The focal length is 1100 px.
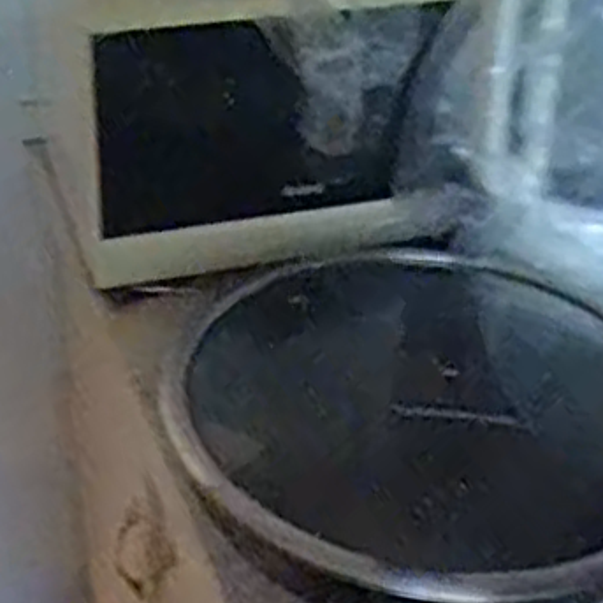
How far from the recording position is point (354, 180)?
0.926 metres

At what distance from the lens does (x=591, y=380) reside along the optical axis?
833mm

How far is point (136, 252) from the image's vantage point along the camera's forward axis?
2.974 ft

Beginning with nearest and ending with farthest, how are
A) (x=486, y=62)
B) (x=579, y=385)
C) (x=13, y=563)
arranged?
(x=486, y=62), (x=579, y=385), (x=13, y=563)

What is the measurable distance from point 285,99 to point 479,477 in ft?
1.074

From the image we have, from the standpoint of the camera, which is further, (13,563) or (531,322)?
(13,563)

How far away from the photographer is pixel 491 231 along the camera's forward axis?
2.653 feet

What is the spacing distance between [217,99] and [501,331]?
0.934ft

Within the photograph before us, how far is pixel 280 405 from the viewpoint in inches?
32.32

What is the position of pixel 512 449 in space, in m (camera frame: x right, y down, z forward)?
(0.149, 0.104, 0.802)

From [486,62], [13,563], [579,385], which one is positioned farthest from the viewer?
[13,563]

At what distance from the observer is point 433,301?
819 millimetres

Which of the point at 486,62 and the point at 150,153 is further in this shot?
the point at 150,153

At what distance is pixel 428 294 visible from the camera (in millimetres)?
818

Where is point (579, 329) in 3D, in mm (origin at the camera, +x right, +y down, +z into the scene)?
(203, 20, 825)

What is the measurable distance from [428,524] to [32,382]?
2.926 feet

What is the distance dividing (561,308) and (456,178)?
0.124 m

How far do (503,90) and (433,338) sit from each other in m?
0.190

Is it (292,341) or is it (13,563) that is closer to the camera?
(292,341)

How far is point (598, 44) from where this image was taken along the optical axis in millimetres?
732

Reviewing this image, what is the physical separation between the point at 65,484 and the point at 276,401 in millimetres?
824

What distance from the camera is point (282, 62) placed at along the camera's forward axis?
84.6cm

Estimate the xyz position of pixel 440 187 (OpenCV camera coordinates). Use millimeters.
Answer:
(101, -84, 810)
